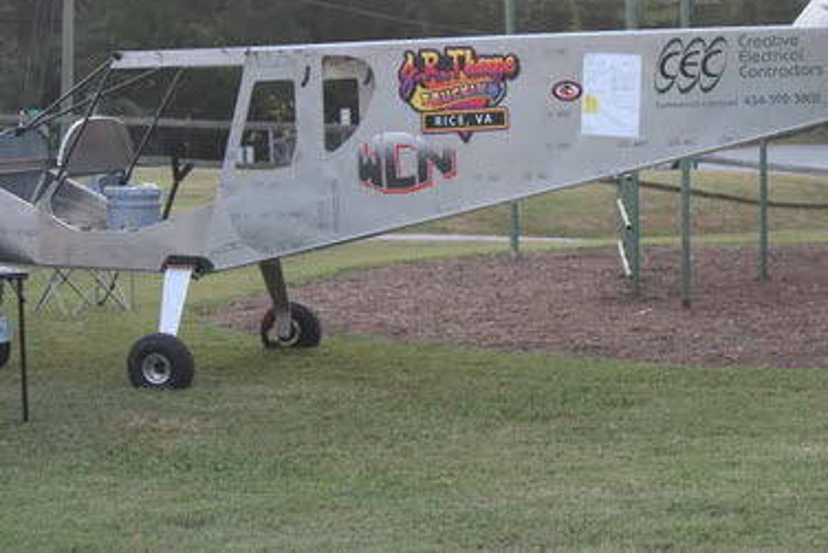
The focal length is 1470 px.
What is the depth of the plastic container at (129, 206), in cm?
907.8
